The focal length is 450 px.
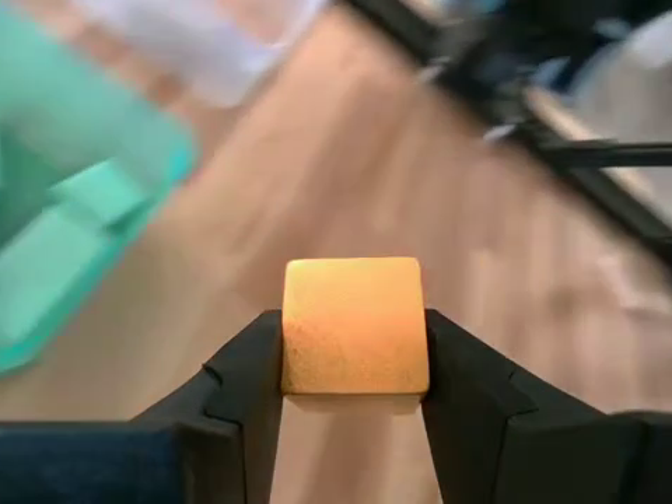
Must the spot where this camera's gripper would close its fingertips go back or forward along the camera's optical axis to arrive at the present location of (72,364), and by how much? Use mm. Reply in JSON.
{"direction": "forward", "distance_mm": 89}

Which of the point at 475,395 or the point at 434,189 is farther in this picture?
the point at 434,189

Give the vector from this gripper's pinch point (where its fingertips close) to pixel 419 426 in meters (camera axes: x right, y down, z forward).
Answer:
(0.049, 0.090, 0.179)

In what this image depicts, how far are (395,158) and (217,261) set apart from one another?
0.685 feet

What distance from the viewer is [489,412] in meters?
0.07

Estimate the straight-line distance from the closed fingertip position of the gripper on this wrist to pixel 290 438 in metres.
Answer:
0.15

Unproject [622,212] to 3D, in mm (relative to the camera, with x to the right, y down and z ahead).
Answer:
(356, -50, 584)

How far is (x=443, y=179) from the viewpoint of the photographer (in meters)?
0.43

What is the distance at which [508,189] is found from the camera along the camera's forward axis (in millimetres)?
494

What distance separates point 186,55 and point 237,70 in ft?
0.13

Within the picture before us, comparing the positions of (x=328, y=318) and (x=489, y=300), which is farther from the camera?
(x=489, y=300)

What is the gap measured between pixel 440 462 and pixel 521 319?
0.34 metres

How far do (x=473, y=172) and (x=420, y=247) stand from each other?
0.475ft

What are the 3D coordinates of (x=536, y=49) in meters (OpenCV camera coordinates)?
(0.205, -0.207, 0.477)

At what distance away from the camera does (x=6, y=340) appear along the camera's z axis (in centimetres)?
17.8

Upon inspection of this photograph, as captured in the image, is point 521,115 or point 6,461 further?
point 521,115

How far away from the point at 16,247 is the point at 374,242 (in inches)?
9.12

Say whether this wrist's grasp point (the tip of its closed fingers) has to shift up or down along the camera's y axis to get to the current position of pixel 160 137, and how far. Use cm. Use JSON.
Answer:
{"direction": "up", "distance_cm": 7.4}

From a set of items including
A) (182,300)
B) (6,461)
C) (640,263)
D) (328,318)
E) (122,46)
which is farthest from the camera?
(640,263)

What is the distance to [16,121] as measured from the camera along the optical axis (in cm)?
23.2

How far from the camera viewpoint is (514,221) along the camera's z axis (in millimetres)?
468

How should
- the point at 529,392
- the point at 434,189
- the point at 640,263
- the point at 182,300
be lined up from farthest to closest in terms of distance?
the point at 640,263 > the point at 434,189 > the point at 182,300 > the point at 529,392

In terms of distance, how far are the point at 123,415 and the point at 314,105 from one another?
0.28m

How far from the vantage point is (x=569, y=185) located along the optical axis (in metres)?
0.57

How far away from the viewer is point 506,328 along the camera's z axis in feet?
1.25

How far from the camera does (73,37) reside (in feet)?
0.93

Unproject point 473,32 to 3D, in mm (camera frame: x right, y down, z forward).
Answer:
(152, -243, 512)
